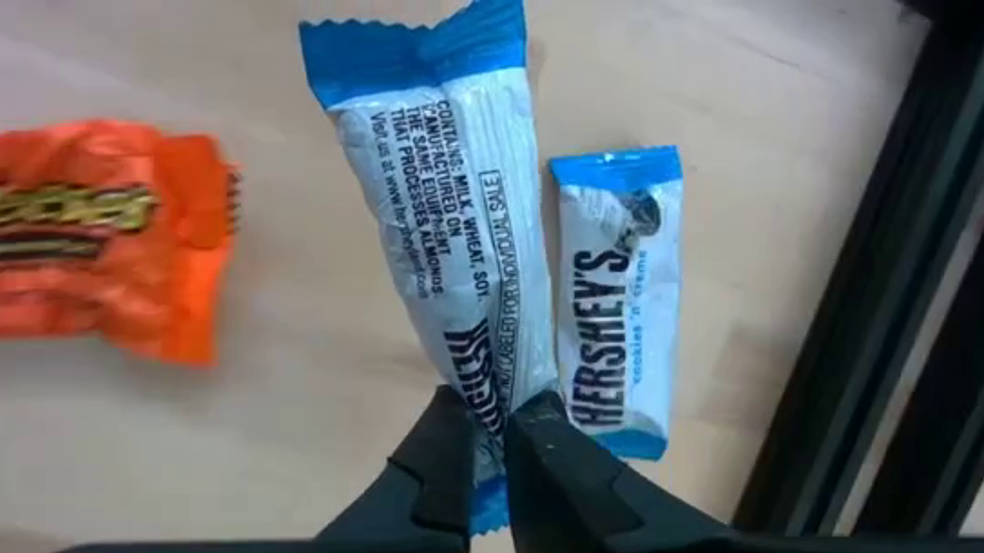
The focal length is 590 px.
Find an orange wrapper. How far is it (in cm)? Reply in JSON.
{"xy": [49, 229], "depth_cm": 12.6}
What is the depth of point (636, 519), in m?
0.061
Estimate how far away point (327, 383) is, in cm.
16.2
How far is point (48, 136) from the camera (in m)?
0.125
